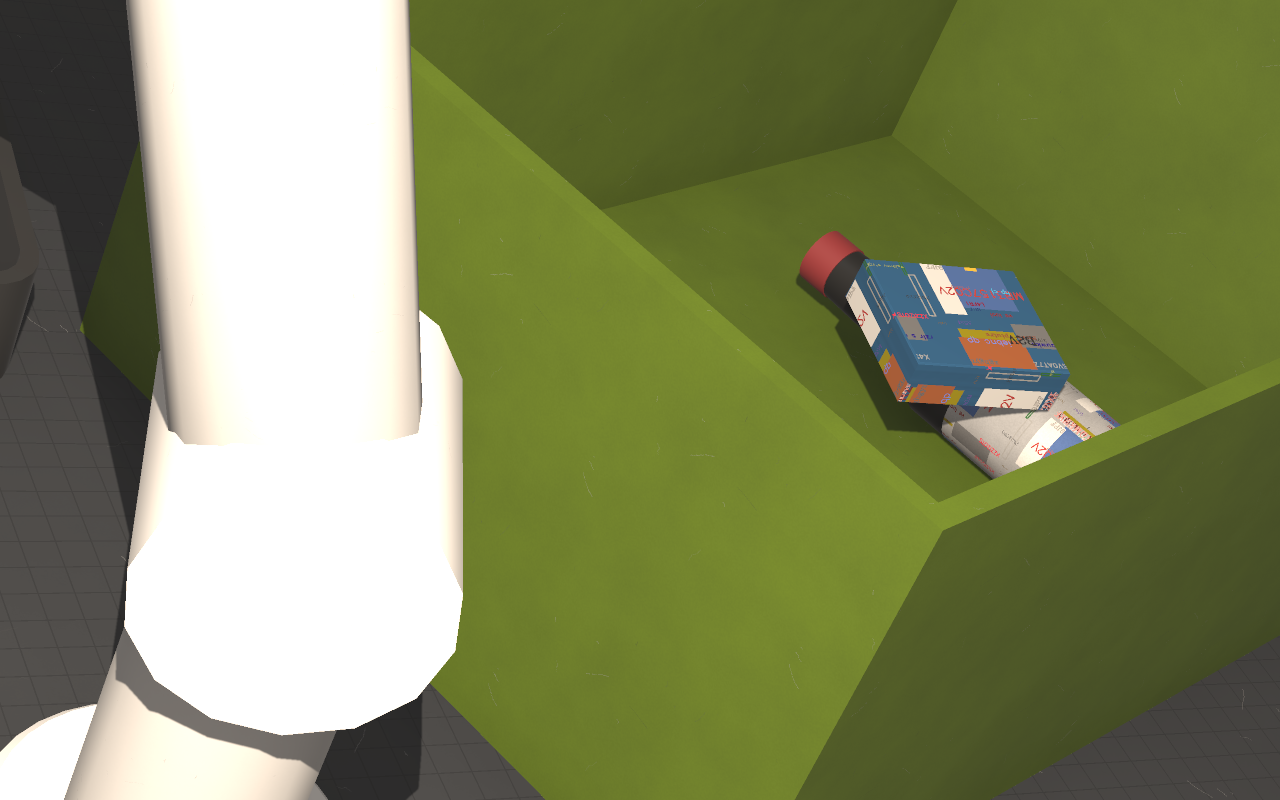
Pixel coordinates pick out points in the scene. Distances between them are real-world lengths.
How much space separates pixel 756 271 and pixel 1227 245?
26.1 cm

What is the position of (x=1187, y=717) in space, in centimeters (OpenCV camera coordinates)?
(25.3, 14.7, 132.4)

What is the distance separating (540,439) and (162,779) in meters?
0.222

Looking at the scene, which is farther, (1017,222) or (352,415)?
(1017,222)

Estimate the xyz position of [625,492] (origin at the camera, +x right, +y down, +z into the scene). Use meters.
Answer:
(-0.005, 0.034, 1.058)

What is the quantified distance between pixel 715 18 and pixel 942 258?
0.218 meters

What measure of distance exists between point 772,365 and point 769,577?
3.00 inches

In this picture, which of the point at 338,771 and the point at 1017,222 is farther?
the point at 1017,222

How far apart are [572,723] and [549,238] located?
0.624 feet

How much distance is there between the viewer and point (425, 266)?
110.1cm

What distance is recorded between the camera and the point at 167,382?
0.862m

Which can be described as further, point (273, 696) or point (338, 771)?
point (338, 771)

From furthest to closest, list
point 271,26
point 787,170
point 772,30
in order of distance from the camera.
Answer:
point 787,170 → point 772,30 → point 271,26

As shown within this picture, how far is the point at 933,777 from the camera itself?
3.746 ft

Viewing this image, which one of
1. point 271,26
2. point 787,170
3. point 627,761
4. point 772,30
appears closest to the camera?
point 271,26

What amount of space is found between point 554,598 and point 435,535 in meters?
0.251

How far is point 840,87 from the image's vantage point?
159.0 centimetres

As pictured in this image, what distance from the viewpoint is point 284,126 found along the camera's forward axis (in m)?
0.780

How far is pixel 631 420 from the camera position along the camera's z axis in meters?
1.048

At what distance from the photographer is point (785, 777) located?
103.6 centimetres

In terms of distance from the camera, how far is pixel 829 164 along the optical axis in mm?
1618

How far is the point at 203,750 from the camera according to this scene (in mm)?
914

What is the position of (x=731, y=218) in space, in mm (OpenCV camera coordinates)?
(49, -97, 1530)
